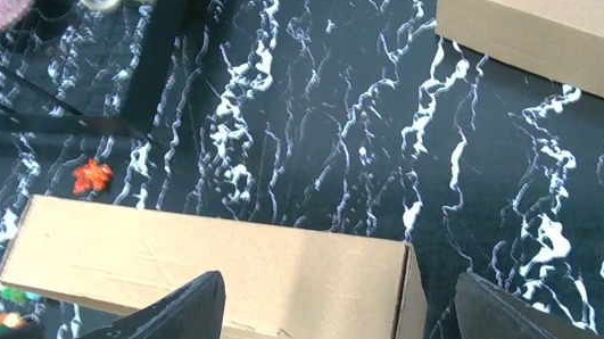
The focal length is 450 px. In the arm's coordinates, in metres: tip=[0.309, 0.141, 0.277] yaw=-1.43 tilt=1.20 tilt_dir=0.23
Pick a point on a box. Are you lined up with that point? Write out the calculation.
Box: pixel (603, 21)
Spot straight below the gripper: (378, 312)
Offset right in the picture: about 0.176 m
Offset up in the picture: about 0.243 m
Picture right, in the arm's axes = (cos(yaw), sin(yaw)) = (cos(-1.43), sin(-1.43)) = (0.140, -0.990)
Picture up, in the arm's axes = (-sin(yaw), cos(yaw)) = (0.990, 0.140)
Move = offset right * picture right + offset up * picture up = 0.176 * (0.140, -0.990) + 0.243 * (0.990, 0.140) = (0.265, -0.140) m
New position = tip + move = (0.309, 0.141) + (0.265, -0.140) = (0.574, 0.001) m
Distance to move = sqrt(0.265^2 + (-0.140)^2) = 0.300 m
Lined up (within 0.02 m)? 0.300 >= 0.02, so no
